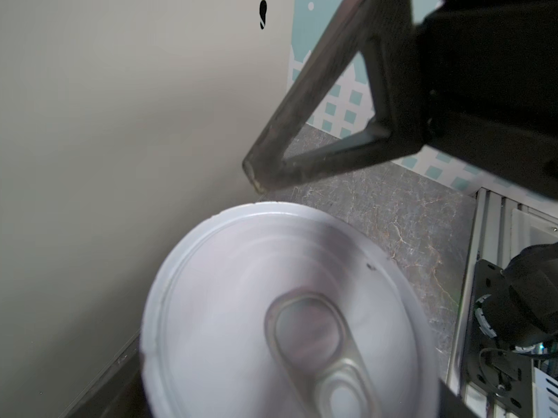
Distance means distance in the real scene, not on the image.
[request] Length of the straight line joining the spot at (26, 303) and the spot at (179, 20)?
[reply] 22.5 centimetres
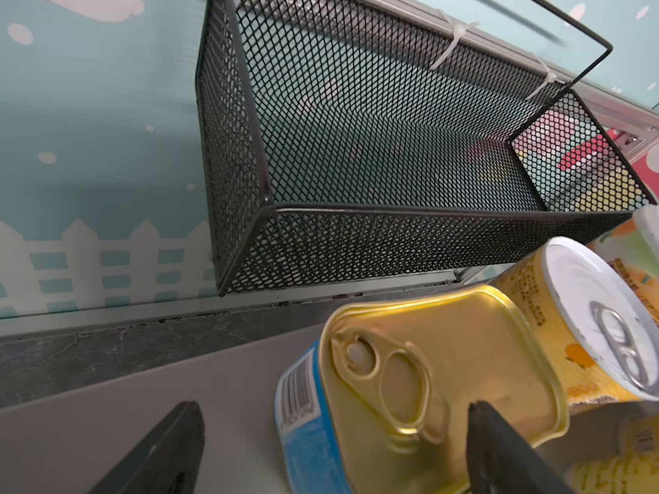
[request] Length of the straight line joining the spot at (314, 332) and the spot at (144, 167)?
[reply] 25.0 centimetres
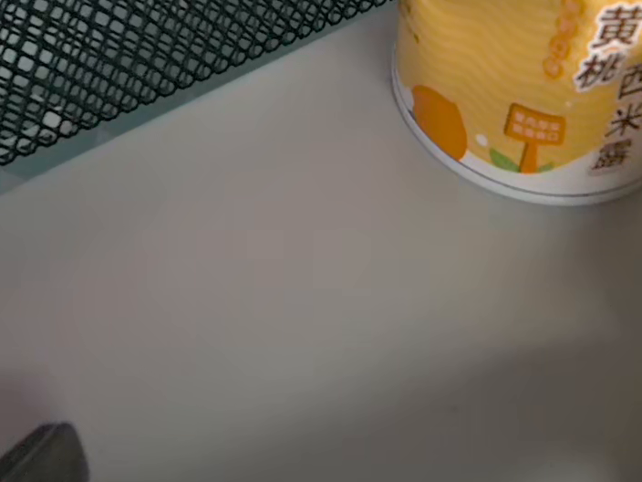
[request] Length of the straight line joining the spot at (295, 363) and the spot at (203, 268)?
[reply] 2.7 centimetres
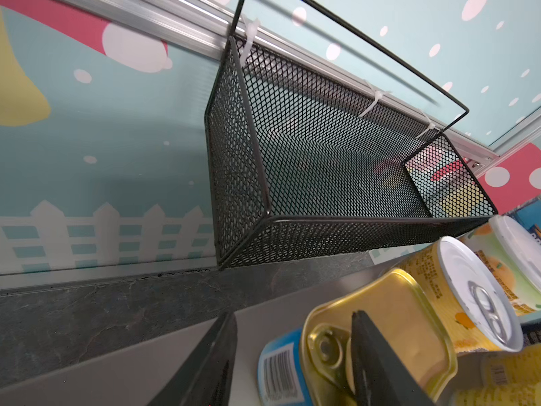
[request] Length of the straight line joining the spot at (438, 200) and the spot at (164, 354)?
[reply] 40.5 centimetres
